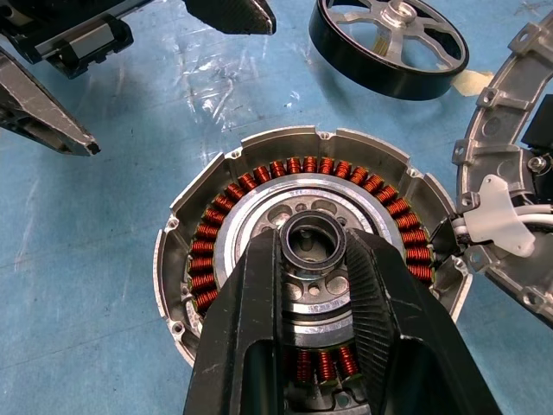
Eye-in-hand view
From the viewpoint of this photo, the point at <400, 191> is 123 mm away.
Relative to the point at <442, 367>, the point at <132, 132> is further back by 124 mm.
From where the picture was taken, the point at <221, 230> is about 115 mm away.
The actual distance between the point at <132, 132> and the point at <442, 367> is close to 174 mm.
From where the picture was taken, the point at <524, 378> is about 113 mm away.
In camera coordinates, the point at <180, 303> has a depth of 108 mm.
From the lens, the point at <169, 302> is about 105 mm away.
